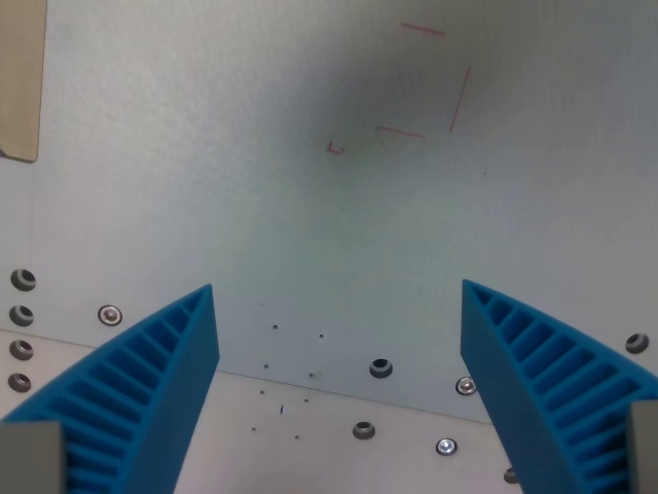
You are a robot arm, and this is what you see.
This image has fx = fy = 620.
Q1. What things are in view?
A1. Two blue ribbed gripper fingers, a pale surface with holes and screws, red marks, a tan object at the edge

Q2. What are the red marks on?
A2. The red marks are on the pale grey surface.

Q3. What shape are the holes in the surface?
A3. Round

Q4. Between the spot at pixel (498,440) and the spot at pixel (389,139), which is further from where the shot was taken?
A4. spot at pixel (498,440)

